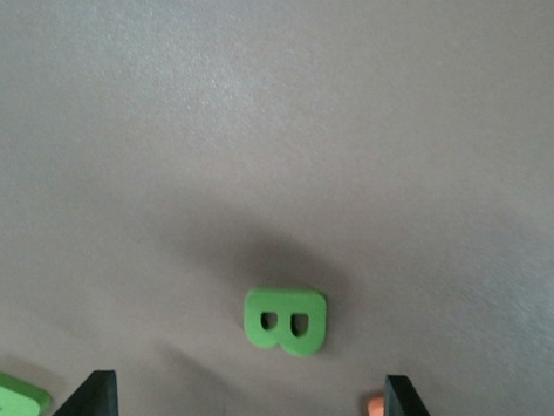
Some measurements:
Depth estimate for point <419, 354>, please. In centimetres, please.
That's 17.9 centimetres.
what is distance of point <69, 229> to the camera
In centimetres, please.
It's 18.4 centimetres away.
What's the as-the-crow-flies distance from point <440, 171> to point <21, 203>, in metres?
My estimate is 0.167 metres.
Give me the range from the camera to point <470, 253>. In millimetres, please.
174 millimetres.
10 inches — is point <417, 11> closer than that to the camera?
Yes.
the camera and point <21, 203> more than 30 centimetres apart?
No.
